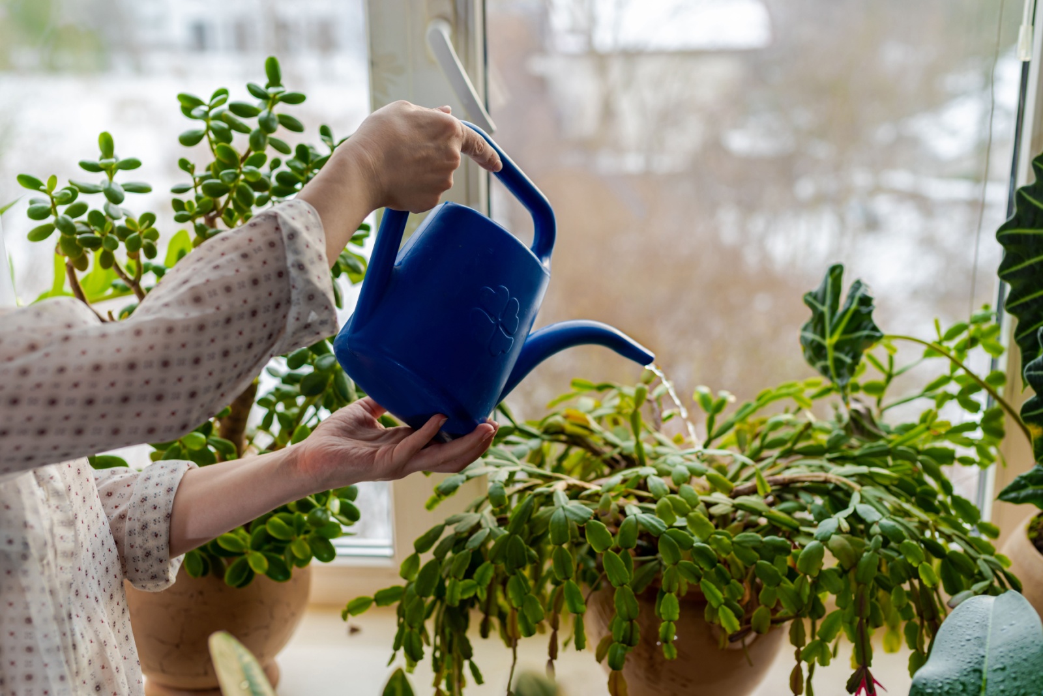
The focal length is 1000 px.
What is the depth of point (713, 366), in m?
1.221
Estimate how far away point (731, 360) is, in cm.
121.9
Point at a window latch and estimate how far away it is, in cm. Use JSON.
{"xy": [457, 74], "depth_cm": 104.9}
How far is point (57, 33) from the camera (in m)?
1.145
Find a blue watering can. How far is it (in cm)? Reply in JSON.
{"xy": [459, 311], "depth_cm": 66.6}
